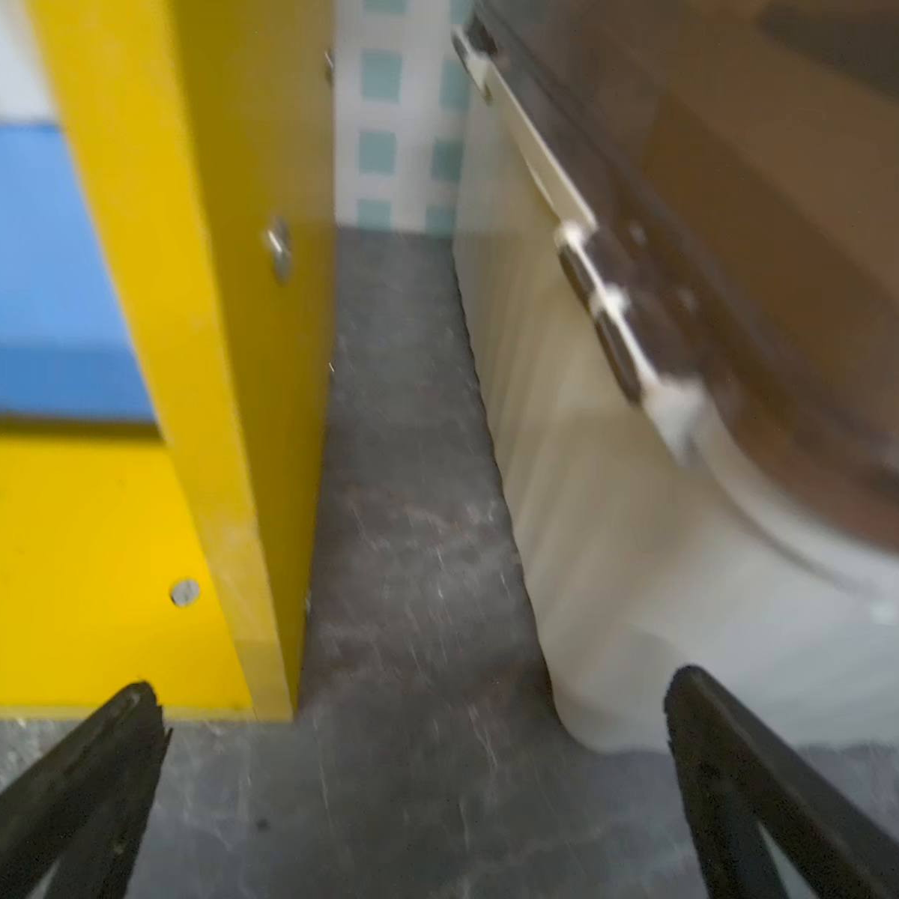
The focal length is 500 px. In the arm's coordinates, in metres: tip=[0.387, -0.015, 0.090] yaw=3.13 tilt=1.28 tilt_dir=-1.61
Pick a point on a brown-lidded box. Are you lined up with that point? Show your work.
Brown-lidded box: pixel (785, 271)
Where the gripper would land if lowered vertically: (380, 827)
Offset right in the image ≈ 0.050 m
Offset up in the image ≈ 0.036 m
Image right, in the arm's axes = (cos(yaw), sin(yaw)) = (cos(3.13), sin(3.13)) = (-1.000, 0.012)
Image up, in the arm's axes = (-sin(yaw), cos(yaw)) = (-0.012, -1.000)
Move = offset right * image right + offset up * image up = 0.050 * (-1.000, 0.012) + 0.036 * (-0.012, -1.000) = (-0.050, -0.035) m
Target = tip + move = (0.387, -0.015) + (-0.050, -0.035) = (0.337, -0.050) m
Length of the move = sqrt((-0.050)^2 + (-0.035)^2) = 0.061 m
Lined up (within 0.02 m)? 0.061 >= 0.02, so no
